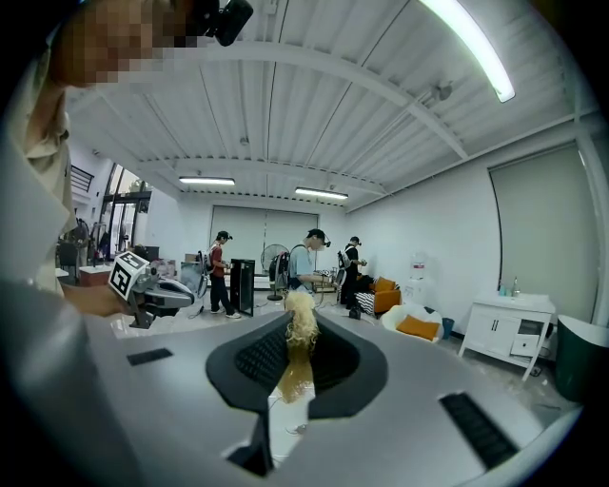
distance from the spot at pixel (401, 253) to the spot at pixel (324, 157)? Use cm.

250 centimeters.

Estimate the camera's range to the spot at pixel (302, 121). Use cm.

152 centimeters.

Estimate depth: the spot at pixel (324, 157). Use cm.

229 centimeters.

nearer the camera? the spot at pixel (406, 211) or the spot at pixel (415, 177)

The spot at pixel (415, 177).

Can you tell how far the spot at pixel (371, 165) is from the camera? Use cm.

234 centimeters.

